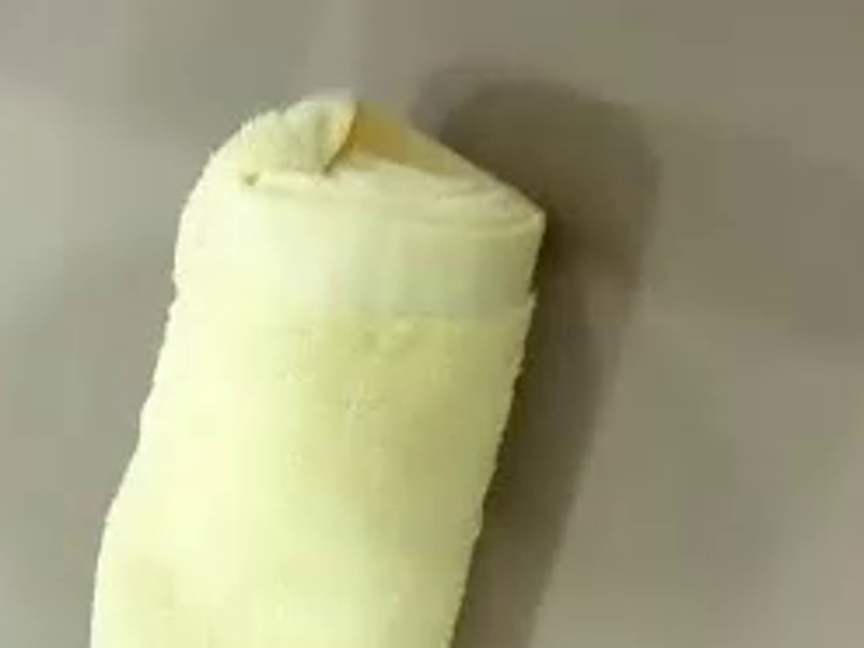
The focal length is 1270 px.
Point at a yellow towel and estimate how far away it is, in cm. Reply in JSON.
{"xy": [295, 513], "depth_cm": 26.9}
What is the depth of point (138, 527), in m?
0.283
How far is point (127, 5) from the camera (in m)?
0.417
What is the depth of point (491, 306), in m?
0.272
